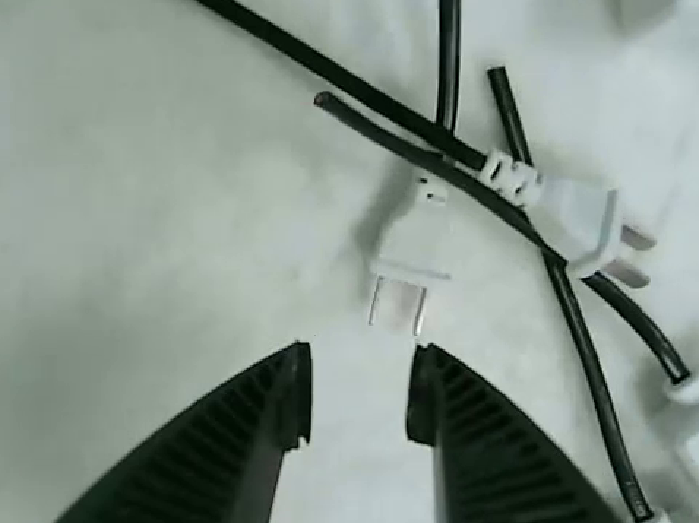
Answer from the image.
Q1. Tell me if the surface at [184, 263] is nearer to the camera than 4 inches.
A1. no

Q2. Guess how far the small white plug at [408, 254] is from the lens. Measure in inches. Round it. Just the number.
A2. 7

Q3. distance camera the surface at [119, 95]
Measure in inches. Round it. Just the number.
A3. 7

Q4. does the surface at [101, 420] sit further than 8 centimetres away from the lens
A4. yes

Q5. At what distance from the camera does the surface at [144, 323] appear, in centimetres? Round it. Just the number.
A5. 19

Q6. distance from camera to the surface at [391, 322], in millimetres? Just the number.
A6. 193

